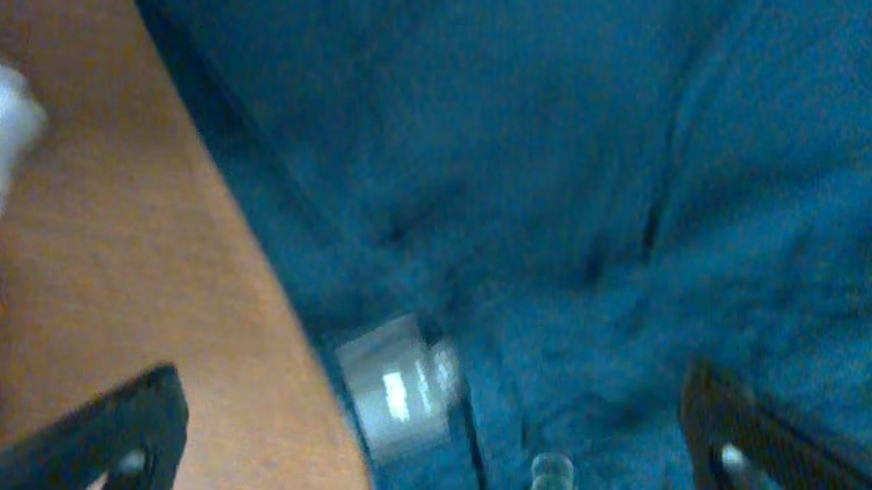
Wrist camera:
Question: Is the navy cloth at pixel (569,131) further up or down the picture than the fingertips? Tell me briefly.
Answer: In the picture, the navy cloth at pixel (569,131) appears further up.

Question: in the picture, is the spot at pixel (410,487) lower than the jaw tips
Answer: Yes.

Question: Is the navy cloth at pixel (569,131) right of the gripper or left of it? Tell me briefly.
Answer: To center on the navy cloth at pixel (569,131), the arm must translate right.

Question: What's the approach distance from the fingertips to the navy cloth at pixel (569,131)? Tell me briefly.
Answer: The approach-axis offset between the TCP and the navy cloth at pixel (569,131) is 5.8 in.

